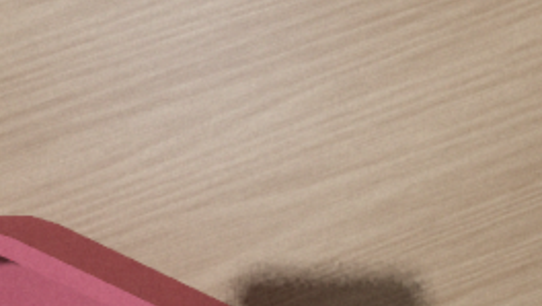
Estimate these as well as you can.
depth to point <253, 210> (centimetres): 23.4
depth to point <52, 126> (centimetres): 23.3
point <249, 95> distance from viewpoint (centimetres): 23.5
point <91, 85> observed depth (centimetres): 23.3
